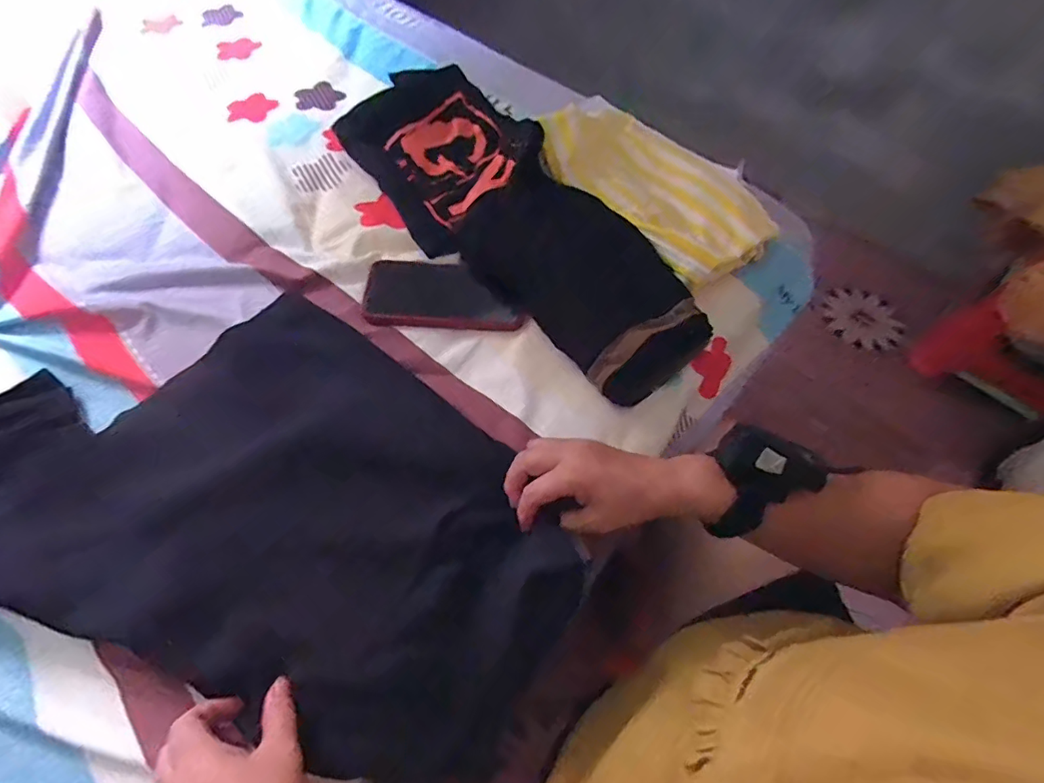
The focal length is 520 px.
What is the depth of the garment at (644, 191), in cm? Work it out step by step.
Edges: (565, 106), (753, 260)
Physical size parallel to the image plane: about 26.0 cm
Size in pixels = sqrt((753 - 565)^2 + (260 - 106)^2) = 243 px
Distance from the camera = focal length * physical size / size in pixels = 520 * 26.0 / 243 = 55.6 cm
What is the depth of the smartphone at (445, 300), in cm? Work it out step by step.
Edges: (362, 309), (527, 316)
Physical size parallel to the image plane: about 16.9 cm
Size in pixels = sqrt((527 - 362)^2 + (316 - 309)^2) = 165 px
Distance from the camera = focal length * physical size / size in pixels = 520 * 16.9 / 165 = 53.3 cm
